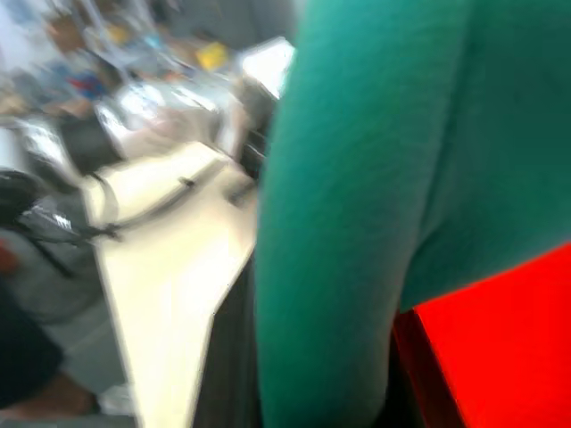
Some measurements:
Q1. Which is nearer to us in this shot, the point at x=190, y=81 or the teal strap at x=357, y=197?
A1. The teal strap at x=357, y=197.

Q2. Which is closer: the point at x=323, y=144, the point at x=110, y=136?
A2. The point at x=323, y=144.

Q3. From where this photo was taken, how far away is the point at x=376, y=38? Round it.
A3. 4 cm.

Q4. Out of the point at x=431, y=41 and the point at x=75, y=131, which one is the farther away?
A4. The point at x=75, y=131.

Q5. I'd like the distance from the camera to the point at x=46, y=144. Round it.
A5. 31 cm.

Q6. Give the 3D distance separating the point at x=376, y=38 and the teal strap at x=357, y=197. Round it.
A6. 2 cm.

